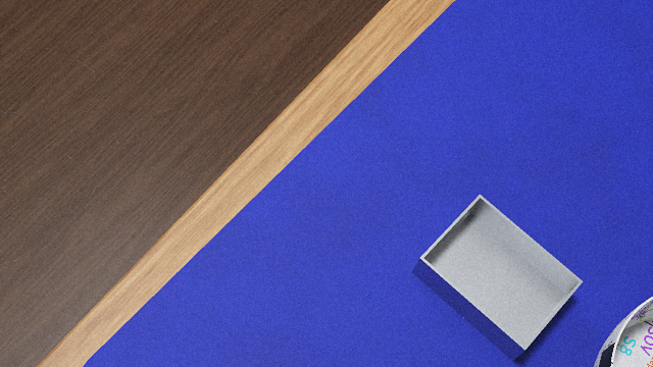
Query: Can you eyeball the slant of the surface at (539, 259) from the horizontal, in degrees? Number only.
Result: 90
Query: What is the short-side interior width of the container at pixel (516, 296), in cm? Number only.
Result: 6.1
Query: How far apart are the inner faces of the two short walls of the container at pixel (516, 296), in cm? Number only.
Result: 8.6
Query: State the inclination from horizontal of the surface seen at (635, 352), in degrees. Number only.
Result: 0
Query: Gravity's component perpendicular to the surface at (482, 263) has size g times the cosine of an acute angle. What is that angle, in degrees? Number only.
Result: 0
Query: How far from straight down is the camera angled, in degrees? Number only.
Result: 25
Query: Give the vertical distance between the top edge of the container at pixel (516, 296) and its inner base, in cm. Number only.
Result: 2.7
